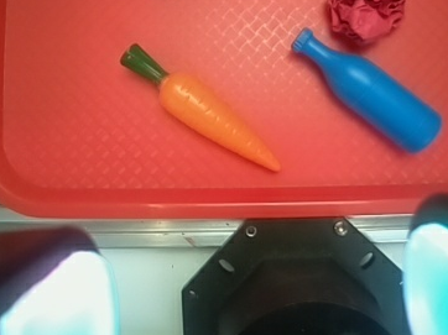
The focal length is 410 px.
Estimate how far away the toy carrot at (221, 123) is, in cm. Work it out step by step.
Real size: about 12.3 cm
Opposite edges: (123, 54), (278, 163)
Apparent size = sqrt((278 - 123)^2 + (163 - 54)^2) = 189 px
Depth = focal length * real size / apparent size = 410 * 12.3 / 189 = 26.7 cm
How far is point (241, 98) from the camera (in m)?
0.285
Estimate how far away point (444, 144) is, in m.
0.287
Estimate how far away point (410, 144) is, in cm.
25.7
